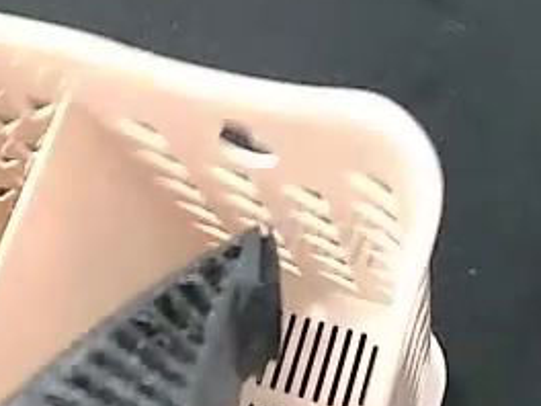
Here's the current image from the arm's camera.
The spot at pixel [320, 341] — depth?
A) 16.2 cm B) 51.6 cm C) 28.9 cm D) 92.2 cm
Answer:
C
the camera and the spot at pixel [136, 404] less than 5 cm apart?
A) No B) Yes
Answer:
A
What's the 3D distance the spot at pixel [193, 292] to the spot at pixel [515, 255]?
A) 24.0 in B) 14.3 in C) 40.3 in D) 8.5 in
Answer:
D
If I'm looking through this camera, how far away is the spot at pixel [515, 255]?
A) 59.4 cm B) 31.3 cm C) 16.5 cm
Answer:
B
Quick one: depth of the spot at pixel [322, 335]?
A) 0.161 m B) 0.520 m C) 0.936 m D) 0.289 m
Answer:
D
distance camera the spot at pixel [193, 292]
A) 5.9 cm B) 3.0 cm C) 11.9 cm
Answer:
C
